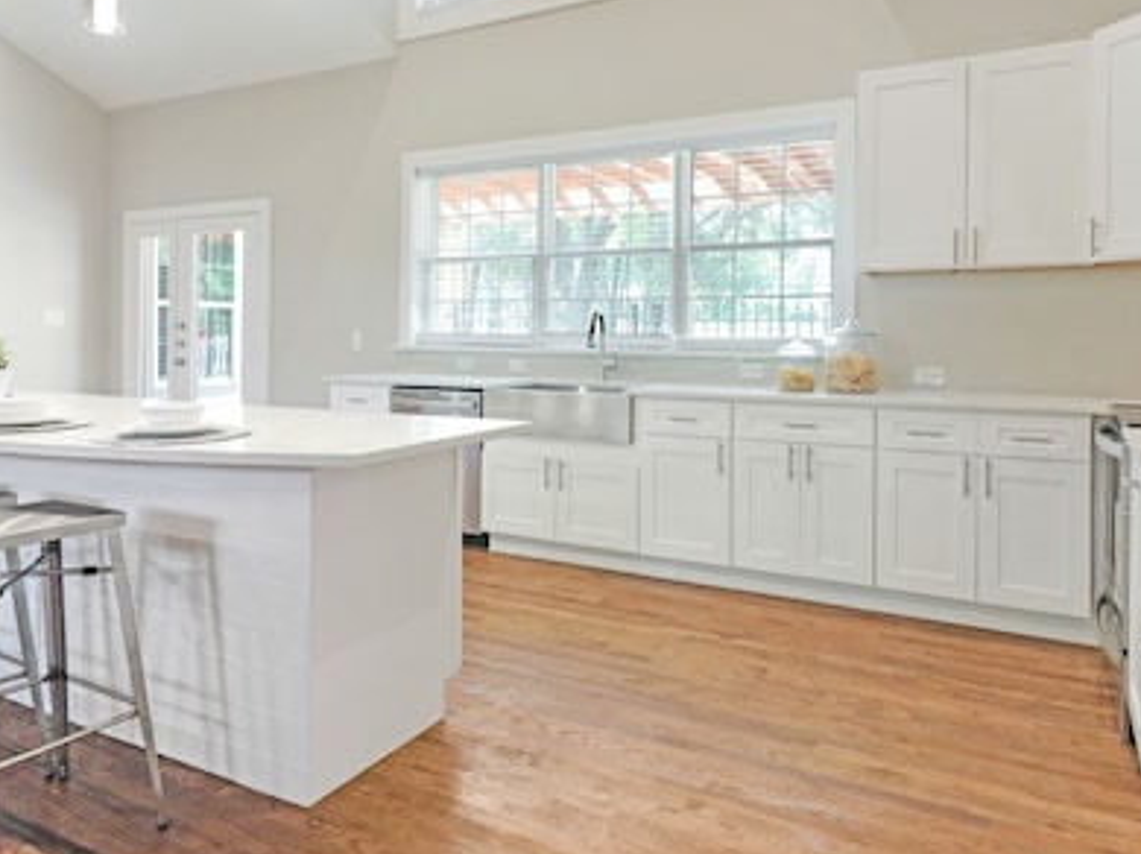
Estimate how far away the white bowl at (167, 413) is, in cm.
224.5
